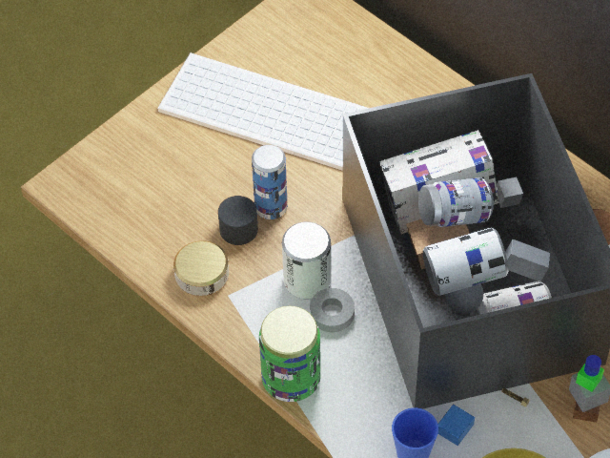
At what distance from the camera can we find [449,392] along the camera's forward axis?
2507 mm

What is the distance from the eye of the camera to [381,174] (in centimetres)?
270.8

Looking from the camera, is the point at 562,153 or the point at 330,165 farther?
the point at 330,165

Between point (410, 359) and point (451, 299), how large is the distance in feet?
0.388

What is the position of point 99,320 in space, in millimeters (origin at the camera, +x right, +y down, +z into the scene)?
(-436, 193, 3623)

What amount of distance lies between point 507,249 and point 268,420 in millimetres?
1026

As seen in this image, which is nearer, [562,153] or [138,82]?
[562,153]

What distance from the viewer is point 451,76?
2894 mm

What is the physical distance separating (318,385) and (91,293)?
1219 millimetres

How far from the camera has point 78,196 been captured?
2762 mm

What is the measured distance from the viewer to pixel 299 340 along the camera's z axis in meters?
2.437

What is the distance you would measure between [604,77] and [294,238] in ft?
1.798

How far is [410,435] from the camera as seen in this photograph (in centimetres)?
248.5

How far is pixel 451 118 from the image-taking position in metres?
2.638

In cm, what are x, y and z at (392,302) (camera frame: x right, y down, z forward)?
(12.8, 10.9, 250.8)

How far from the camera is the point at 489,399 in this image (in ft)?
8.315

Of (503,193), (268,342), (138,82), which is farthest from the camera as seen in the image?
(138,82)
